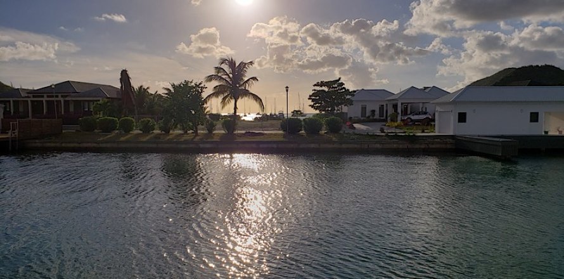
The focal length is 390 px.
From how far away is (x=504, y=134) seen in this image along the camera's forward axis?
28516 mm

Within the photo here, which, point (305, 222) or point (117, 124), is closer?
point (305, 222)

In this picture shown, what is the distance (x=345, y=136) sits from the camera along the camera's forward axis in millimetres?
29656

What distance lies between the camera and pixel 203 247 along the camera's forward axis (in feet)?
29.8

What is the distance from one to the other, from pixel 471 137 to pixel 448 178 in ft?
35.7

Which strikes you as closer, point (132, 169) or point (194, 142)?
point (132, 169)

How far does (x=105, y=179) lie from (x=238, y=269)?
11.7 meters

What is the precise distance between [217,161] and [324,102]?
85.4ft

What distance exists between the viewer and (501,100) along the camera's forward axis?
1144 inches

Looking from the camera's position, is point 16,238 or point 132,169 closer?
point 16,238

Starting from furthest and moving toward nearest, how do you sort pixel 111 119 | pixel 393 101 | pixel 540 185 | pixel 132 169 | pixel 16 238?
pixel 393 101 → pixel 111 119 → pixel 132 169 → pixel 540 185 → pixel 16 238

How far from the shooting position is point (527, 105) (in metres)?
29.0

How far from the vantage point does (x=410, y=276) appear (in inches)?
299

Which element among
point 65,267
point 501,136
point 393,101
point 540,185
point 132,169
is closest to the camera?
point 65,267

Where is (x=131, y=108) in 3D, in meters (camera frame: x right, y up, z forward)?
(-17.19, 3.58, 44.78)

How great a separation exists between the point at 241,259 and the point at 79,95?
44.5 m

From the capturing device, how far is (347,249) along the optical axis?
894 centimetres

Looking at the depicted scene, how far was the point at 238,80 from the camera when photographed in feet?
109

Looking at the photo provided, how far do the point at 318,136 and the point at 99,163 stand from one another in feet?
50.9

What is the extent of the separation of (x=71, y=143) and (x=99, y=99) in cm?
1792

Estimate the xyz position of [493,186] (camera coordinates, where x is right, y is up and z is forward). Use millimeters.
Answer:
(8591, -1888, 15891)

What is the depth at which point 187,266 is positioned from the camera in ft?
26.5

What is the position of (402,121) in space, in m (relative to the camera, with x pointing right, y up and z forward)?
(12.60, 1.90, 41.16)
